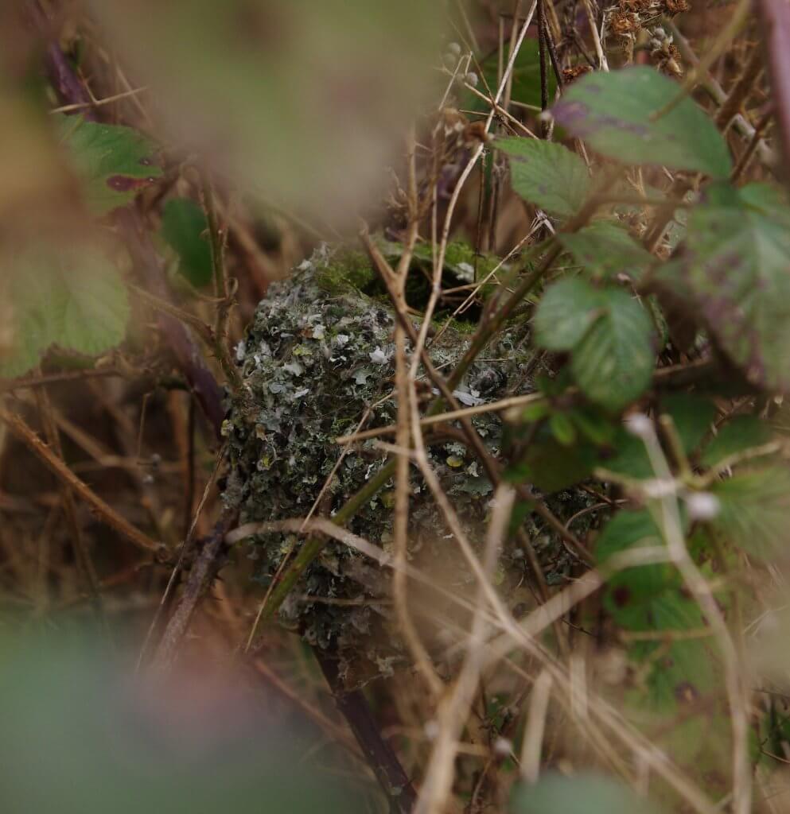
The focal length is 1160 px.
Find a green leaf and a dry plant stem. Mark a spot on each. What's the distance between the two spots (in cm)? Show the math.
Green leaf: pixel (632, 123), depth: about 29.1 cm
Dry plant stem: pixel (405, 440), depth: about 32.0 cm
Difference in the image plane: about 9.8 cm
Depth difference = 32.0 - 29.1 = 2.9 cm
Straight-line distance = sqrt(difference in the image plane^2 + depth difference^2) = sqrt(9.8^2 + 2.9^2) = 10.2 cm
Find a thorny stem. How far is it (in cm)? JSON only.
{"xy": [217, 261], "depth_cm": 41.7}
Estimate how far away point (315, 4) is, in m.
0.209
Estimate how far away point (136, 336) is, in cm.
48.6
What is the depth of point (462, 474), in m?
0.392
